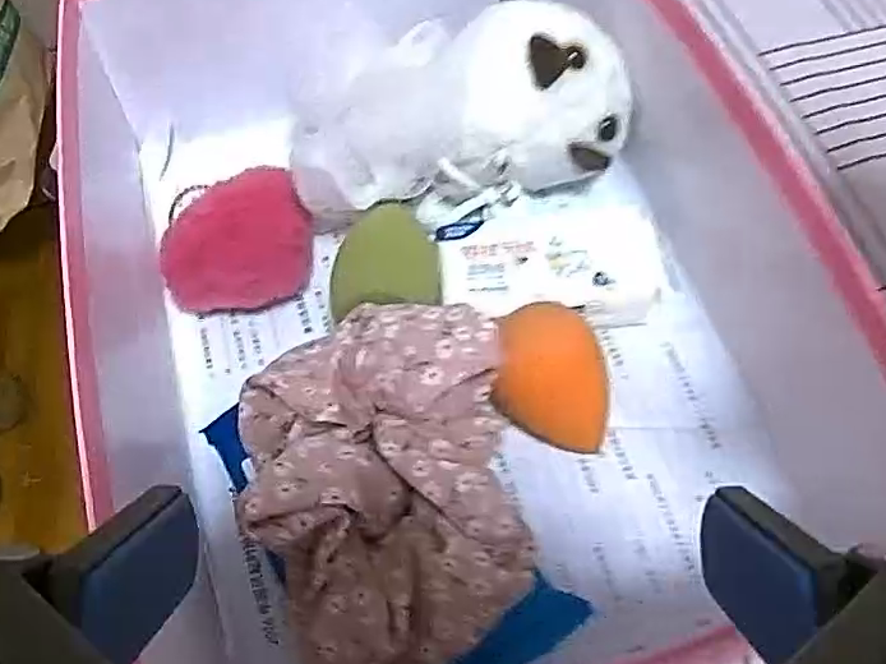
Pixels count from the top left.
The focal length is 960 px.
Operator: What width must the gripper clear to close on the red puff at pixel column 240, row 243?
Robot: 6.0 centimetres
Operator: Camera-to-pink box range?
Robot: 36.9 centimetres
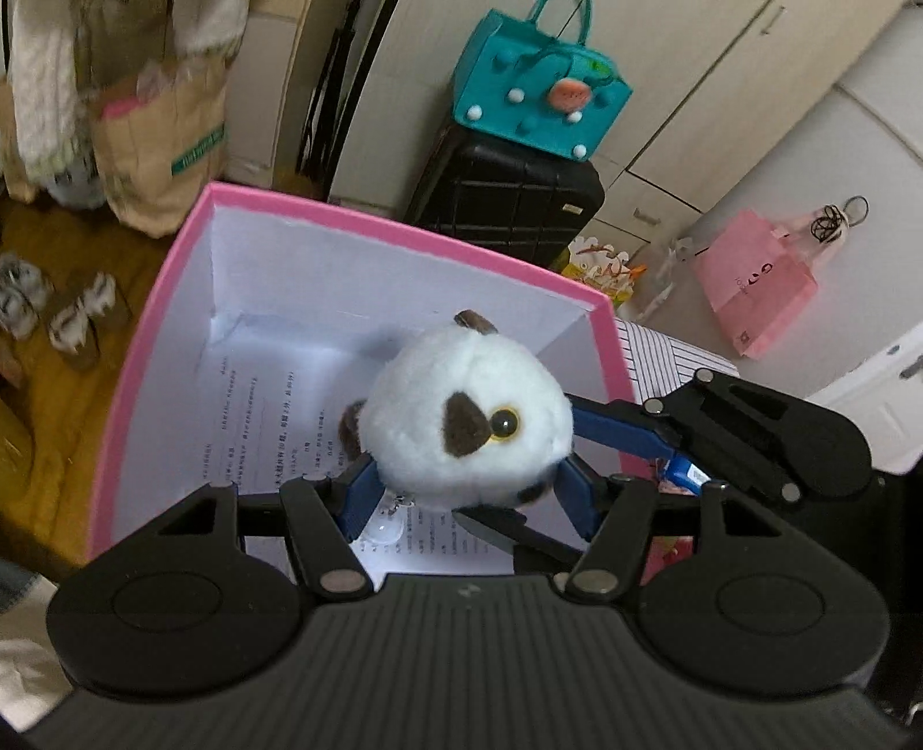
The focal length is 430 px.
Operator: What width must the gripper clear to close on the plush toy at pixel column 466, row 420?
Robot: 6.8 centimetres
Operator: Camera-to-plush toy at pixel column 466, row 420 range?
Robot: 12.7 centimetres
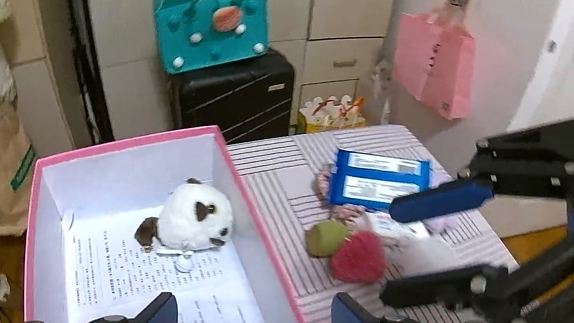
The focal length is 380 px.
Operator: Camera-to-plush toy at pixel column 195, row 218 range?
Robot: 36.9 centimetres
